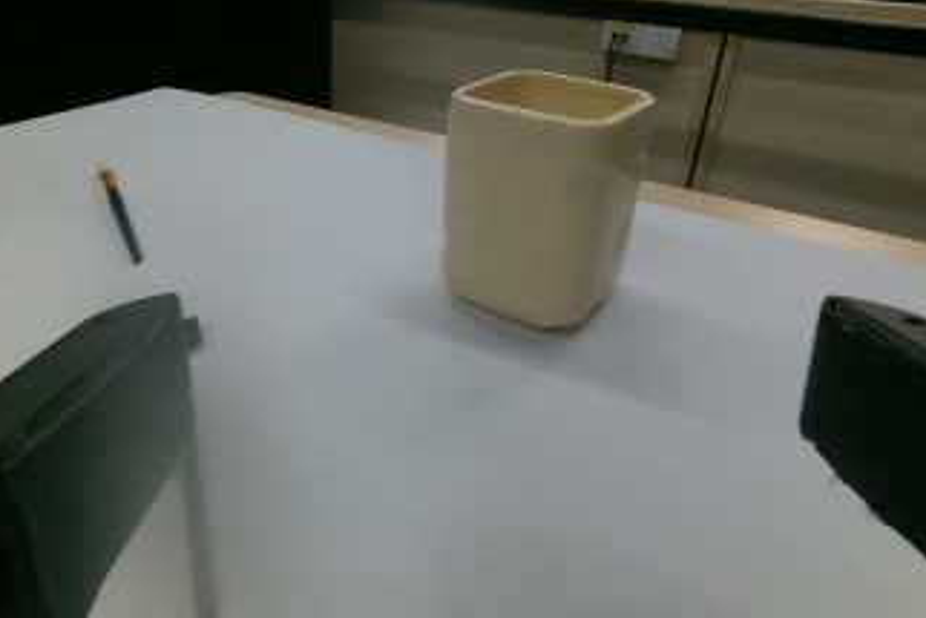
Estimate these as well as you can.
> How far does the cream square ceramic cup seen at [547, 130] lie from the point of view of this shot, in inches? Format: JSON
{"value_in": 10.4}
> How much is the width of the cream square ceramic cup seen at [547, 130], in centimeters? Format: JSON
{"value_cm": 9.1}
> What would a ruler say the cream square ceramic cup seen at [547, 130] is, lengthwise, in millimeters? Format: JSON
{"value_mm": 132}
